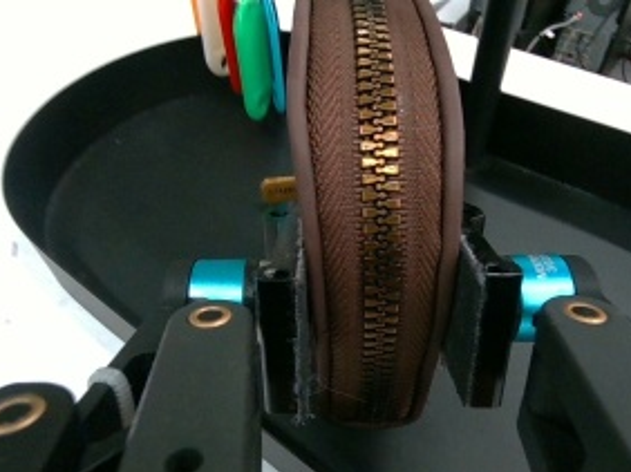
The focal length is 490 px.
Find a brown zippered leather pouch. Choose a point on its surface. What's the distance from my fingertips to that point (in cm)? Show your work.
Where the fingertips would meet: pixel (369, 296), depth ≈ 11.2 cm
Brown zippered leather pouch: pixel (374, 117), depth ≈ 7.8 cm
Ahead = object depth - fingertip depth = 7.8 - 11.2 = -3.4 cm
Right of the fingertips ≈ -0.2 cm
Down from the fingertips ≈ -3.1 cm
Distance = √(ahead² + right² + down²) = √((-3.4)² + (-0.2)² + (-3.1)²) = 4.6 cm
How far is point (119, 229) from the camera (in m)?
0.186
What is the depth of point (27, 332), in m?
0.157
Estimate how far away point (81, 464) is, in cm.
5.4
